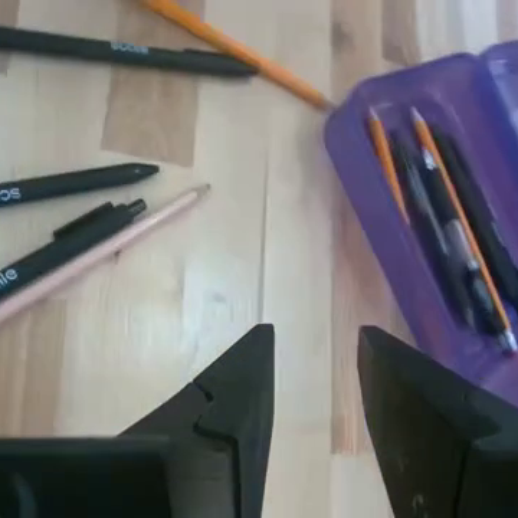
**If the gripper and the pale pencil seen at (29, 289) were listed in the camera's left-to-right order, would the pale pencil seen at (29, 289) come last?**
no

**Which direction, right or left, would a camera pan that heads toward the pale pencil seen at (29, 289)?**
left

